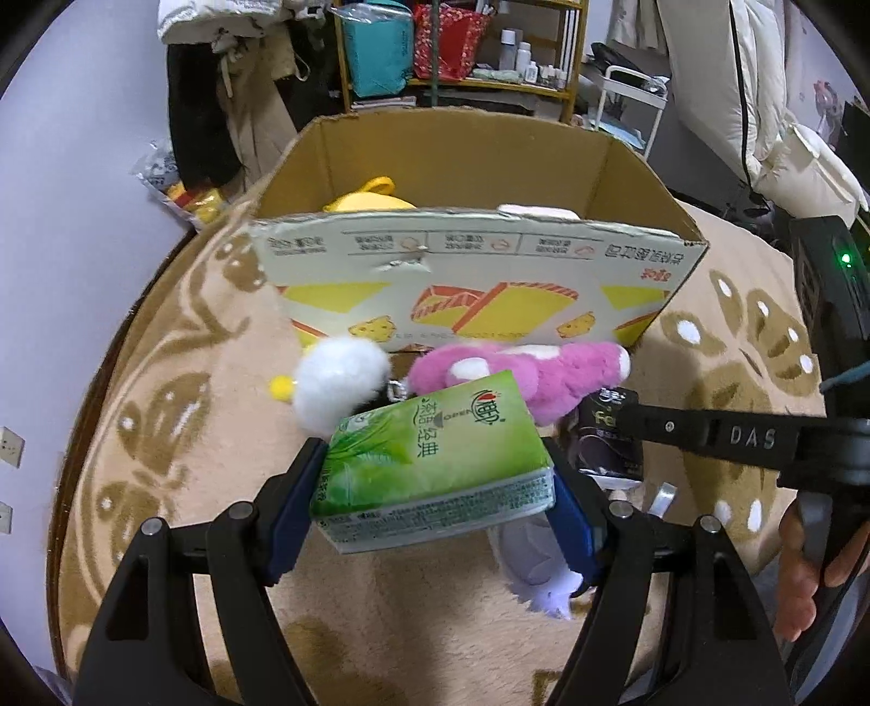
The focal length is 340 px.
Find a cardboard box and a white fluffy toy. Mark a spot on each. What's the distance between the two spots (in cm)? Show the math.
Cardboard box: at (439, 273), depth ≈ 15.6 cm
White fluffy toy: at (340, 373), depth ≈ 16.3 cm
Offset in the image plane ≈ 6.9 cm
Depth offset = 16.3 - 15.6 = 0.7 cm
Distance = sqrt(offset in the image plane^2 + depth offset^2) = sqrt(6.9^2 + 0.7^2) = 6.9 cm
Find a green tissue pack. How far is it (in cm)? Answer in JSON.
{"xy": [457, 459], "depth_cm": 8.8}
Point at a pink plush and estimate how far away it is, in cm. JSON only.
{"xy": [554, 376], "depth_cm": 16.0}
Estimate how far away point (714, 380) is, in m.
0.211
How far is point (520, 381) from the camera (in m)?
0.153
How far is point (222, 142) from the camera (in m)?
0.657
